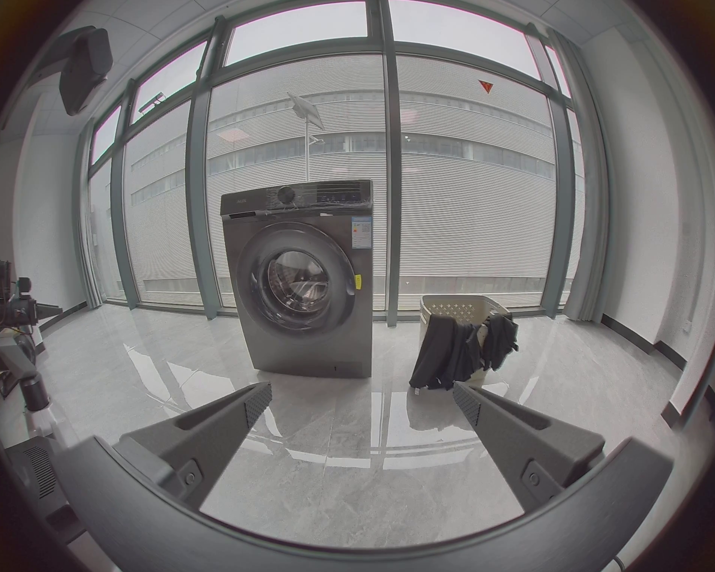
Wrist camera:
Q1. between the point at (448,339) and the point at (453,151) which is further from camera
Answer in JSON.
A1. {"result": "point at (453,151)"}

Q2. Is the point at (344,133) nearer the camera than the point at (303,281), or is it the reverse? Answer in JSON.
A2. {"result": "point at (303,281)"}

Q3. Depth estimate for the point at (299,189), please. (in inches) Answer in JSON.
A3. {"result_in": 23.6}

